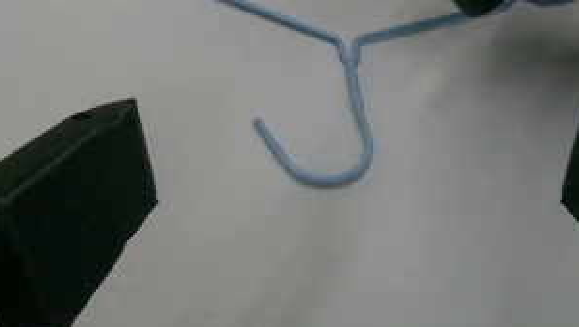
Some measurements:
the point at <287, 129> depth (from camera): 212 millimeters.
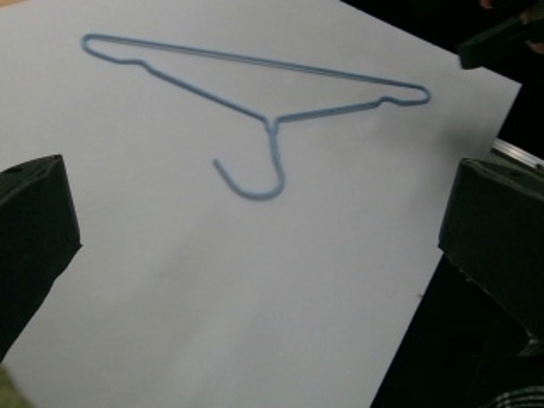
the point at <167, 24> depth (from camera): 424 millimeters.
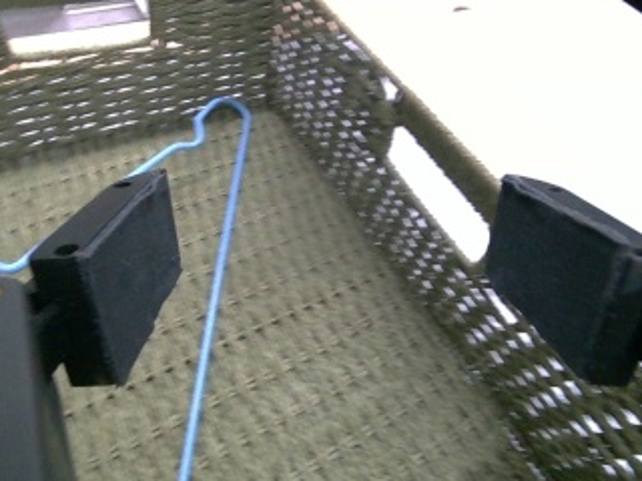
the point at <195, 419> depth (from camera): 212 millimeters.
